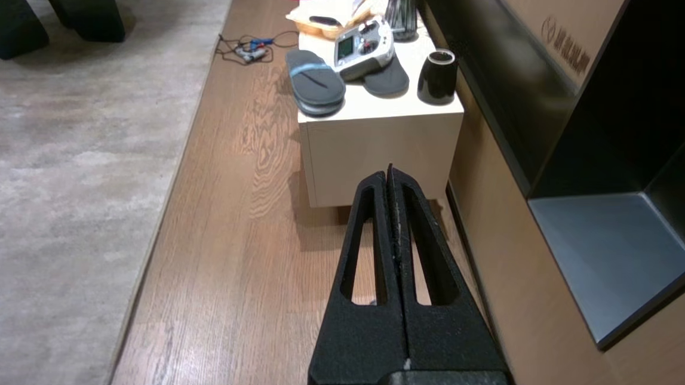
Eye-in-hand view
pixel (460, 11) / pixel (503, 301) distance (inches) = 29.0
measured distance pixel (363, 97) to pixel (622, 37) (inches) = 20.2
pixel (522, 88) range from camera (inches) = 29.7
pixel (177, 365) camera distance (inches) = 35.5
extra camera distance pixel (170, 282) compared to pixel (363, 97) (inches) = 5.6
pixel (622, 37) vs pixel (503, 301) nearer camera = pixel (622, 37)
direct distance pixel (177, 365)–pixel (170, 282) (inches) = 9.1
